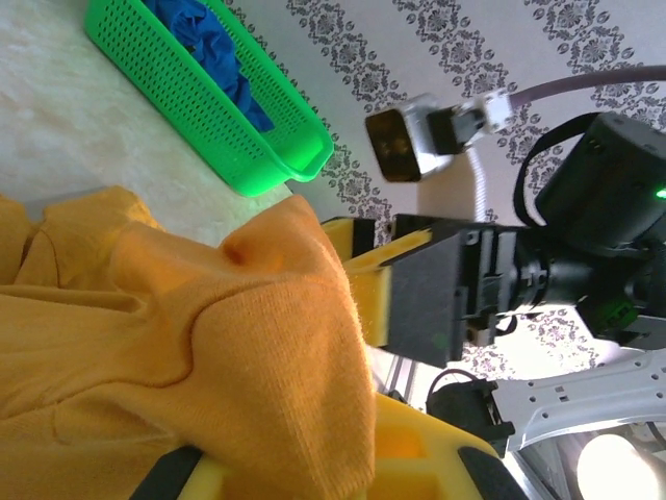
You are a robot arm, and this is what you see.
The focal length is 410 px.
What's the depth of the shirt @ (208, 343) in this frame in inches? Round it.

The depth is 3 inches.

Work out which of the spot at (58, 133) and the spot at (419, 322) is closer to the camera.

The spot at (419, 322), by the look of it.

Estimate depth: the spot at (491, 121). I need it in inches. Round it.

8 inches or so.

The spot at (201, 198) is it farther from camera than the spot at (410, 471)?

Yes

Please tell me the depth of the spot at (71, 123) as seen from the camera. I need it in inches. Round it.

Roughly 16 inches from the viewpoint.

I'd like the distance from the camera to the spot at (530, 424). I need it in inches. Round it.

I'd say 16 inches.

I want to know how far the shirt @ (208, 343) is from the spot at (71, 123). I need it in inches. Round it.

Close to 17 inches.

